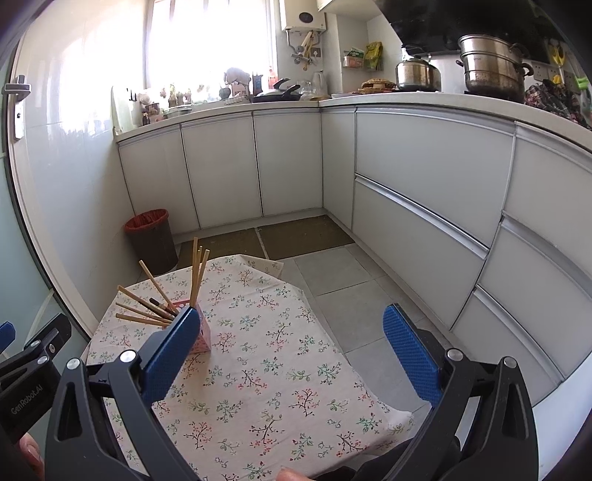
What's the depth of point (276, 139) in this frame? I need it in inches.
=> 47 inches
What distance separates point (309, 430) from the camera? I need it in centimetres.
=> 28 centimetres
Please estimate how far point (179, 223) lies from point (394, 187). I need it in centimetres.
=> 119 centimetres
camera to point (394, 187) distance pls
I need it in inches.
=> 31 inches
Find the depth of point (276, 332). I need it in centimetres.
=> 48 centimetres
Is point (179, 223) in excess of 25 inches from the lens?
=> yes
